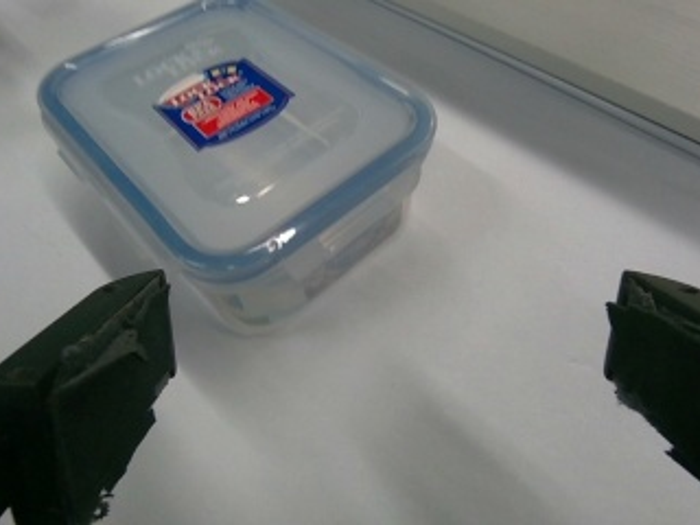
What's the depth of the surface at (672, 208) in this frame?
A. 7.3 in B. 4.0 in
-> A
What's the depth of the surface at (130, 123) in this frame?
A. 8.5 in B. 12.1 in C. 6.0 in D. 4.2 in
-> C
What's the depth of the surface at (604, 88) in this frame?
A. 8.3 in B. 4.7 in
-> A
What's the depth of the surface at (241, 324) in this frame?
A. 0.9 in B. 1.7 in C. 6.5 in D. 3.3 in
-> C
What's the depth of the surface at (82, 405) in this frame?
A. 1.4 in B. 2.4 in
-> B
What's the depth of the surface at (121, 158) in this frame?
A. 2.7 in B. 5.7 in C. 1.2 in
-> B
